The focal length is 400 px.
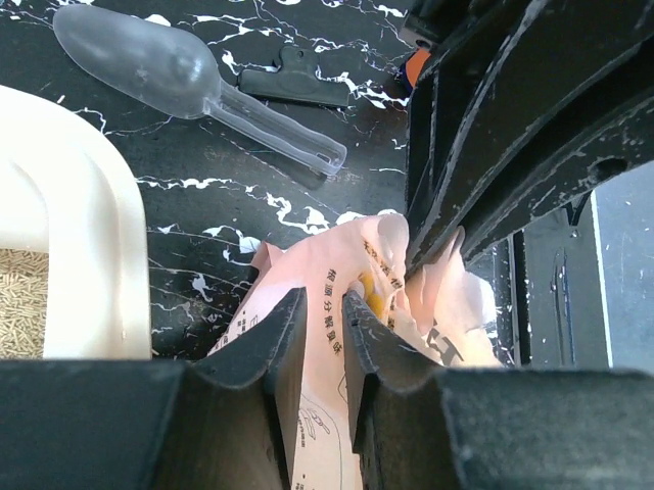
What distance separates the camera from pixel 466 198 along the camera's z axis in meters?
0.121

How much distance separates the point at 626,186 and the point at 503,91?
1.846 ft

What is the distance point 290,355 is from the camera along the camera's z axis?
0.099 m

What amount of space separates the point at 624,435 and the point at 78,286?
0.186 meters

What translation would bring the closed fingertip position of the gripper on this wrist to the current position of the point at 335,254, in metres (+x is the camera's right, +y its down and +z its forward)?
(0.005, -0.017, 0.016)

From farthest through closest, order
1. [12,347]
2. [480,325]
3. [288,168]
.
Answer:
[288,168] > [12,347] > [480,325]

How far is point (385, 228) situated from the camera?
14.4 centimetres

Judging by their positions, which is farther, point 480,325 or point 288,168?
point 288,168

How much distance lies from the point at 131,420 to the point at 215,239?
28.2 centimetres

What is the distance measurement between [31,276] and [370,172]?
27.3 cm

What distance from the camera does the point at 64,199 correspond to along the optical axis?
0.570 ft

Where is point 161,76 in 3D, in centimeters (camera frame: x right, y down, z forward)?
(-11.8, -12.3, 28.0)

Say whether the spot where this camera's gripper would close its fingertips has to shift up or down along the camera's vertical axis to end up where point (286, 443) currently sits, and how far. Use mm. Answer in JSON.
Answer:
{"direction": "down", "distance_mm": 27}

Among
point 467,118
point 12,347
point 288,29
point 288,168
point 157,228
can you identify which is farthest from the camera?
point 288,29

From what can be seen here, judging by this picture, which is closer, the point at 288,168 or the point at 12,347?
the point at 12,347

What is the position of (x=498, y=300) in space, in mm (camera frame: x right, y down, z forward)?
(177, 54, 413)

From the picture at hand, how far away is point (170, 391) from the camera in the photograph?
35 millimetres

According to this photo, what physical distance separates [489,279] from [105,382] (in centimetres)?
42.0

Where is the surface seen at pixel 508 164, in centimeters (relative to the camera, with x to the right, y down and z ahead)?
(5.4, -2.5, 11.8)

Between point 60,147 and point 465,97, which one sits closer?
point 465,97

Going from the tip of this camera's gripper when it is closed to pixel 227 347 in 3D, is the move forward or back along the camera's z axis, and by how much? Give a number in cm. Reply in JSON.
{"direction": "back", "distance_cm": 6.0}

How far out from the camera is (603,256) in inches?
18.98

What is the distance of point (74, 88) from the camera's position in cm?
28.3

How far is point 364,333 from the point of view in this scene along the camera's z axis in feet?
0.326

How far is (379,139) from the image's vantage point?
0.383 metres

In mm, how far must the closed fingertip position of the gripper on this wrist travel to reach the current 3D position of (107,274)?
104

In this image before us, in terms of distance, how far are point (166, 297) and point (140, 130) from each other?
12.7 centimetres
